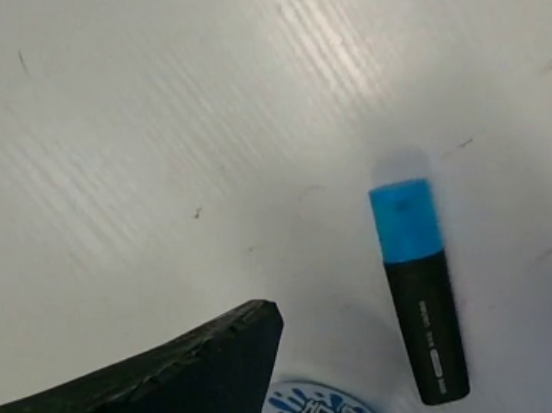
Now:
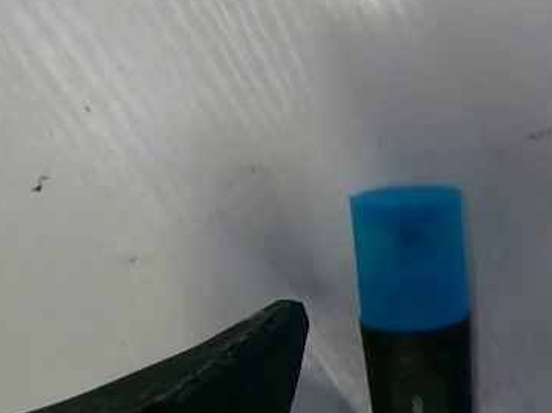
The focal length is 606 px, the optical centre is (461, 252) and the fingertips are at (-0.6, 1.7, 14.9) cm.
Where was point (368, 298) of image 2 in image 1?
[385, 246]
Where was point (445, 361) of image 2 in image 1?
[433, 274]
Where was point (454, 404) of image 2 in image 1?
[442, 299]
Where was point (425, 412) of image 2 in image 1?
[428, 309]
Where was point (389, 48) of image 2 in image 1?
[378, 112]
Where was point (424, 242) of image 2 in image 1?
[410, 209]
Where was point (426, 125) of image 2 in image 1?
[404, 147]
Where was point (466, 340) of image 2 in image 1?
[444, 263]
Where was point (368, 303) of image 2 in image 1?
[385, 249]
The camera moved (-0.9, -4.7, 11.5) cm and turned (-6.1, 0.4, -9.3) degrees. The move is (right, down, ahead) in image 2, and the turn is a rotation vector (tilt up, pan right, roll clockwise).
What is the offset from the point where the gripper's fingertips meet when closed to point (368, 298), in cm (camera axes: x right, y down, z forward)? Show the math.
Same point in image 1: (385, 246)
Lens distortion: small
Without the rotation = (385, 246) rotated by (6.1, -0.4, 9.3) degrees = (387, 169)
Parallax in y = 169 − 298 = -129 px
Pixels from centre = 169 − 252 = -83 px
Depth = (focal length × move down − pixels from centre × move ahead) / parallax = (606 × (-4.7) − (-83) × 11.5) / (-129) = (-2848.2 − (-954.5)) / (-129) = -1893.7 / (-129) = 14.7 cm
Right of the camera = (x − centre x) × depth / focal length = (368 − 461) × 14.7 / 606 = -2.3 cm
Down from the camera = (y − centre y) × depth / focal length = (298 − 252) × 14.7 / 606 = 1.1 cm
Offset = (right, down, depth) − fingertips = (-2.3, 1.1, 14.7) − (-0.6, 1.7, 14.9) = (-1.7, -0.6, -0.2) cm
Between the fingers? yes
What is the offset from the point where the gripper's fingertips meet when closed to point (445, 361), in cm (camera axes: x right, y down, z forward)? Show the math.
Same point in image 1: (433, 274)
Lens distortion: small
Without the rotation = (433, 274) rotated by (6.1, -0.4, 9.3) degrees = (431, 205)
Parallax in y = 205 − 361 = -156 px
Pixels from centre = 205 − 252 = -47 px
Depth = (focal length × move down − pixels from centre × move ahead) / parallax = (606 × (-4.7) − (-47) × 11.5) / (-156) = (-2848.2 − (-540.5)) / (-156) = -2307.7 / (-156) = 14.8 cm
Right of the camera = (x − centre x) × depth / focal length = (445 − 461) × 14.8 / 606 = -0.4 cm
Down from the camera = (y − centre y) × depth / focal length = (361 − 252) × 14.8 / 606 = 2.7 cm
Offset = (right, down, depth) − fingertips = (-0.4, 2.7, 14.8) − (-0.6, 1.7, 14.9) = (0.2, 1.0, -0.1) cm
Between the fingers? yes
